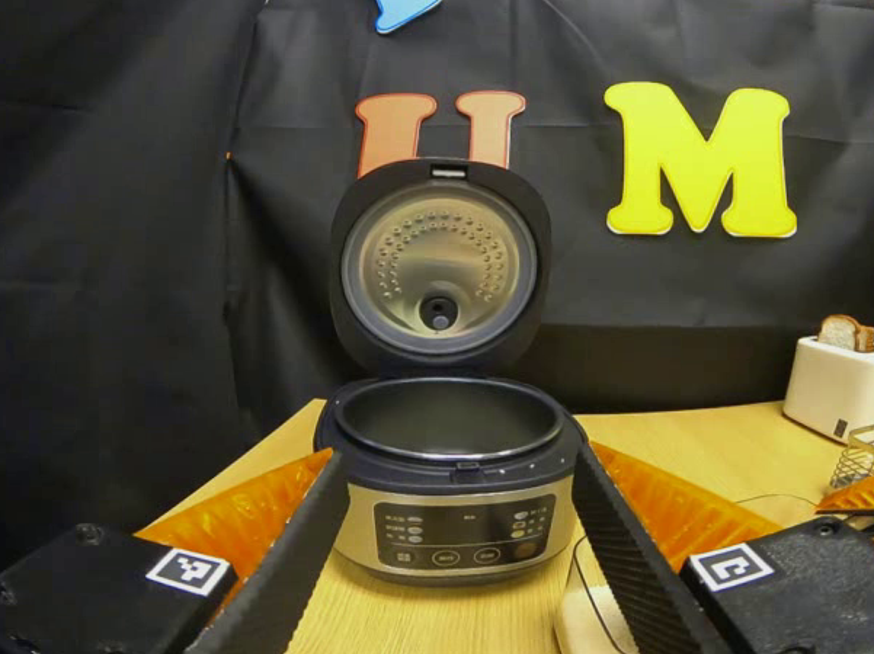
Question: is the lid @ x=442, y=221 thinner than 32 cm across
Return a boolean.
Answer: True

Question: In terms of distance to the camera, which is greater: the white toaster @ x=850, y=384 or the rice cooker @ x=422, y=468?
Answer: The white toaster

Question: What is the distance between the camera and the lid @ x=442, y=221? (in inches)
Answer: 16.6 in

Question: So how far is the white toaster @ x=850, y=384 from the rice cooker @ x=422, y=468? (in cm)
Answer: 57.6 cm

